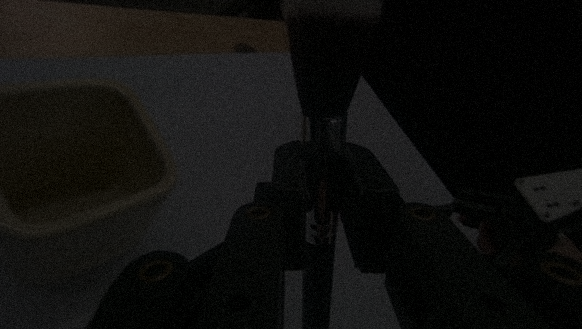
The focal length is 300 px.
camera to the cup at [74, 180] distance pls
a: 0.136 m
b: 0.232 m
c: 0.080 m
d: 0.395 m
b
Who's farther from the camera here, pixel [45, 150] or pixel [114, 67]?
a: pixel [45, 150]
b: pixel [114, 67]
b
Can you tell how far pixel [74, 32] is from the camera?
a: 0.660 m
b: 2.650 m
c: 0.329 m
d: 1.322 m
c
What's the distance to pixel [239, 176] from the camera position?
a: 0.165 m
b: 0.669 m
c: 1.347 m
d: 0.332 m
d
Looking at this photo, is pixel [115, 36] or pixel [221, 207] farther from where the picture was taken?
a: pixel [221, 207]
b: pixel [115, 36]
b
